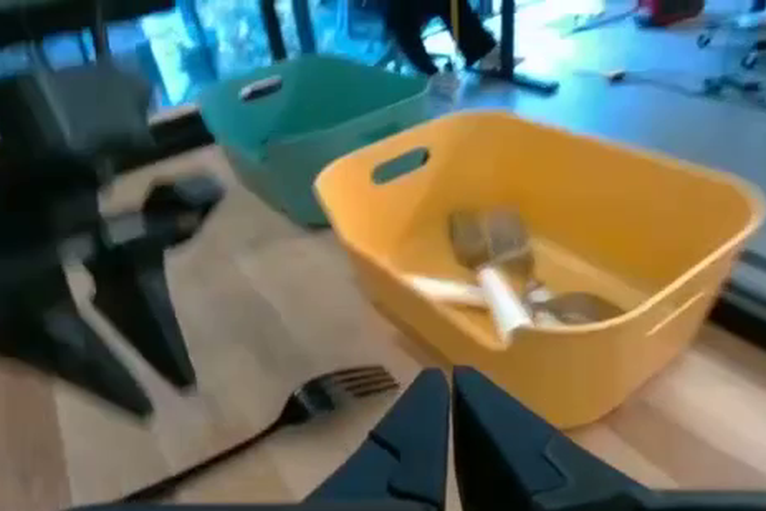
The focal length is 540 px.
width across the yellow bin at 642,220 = 8.2 in.
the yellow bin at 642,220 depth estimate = 11.4 in.
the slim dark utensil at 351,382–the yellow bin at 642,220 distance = 7.1 in.
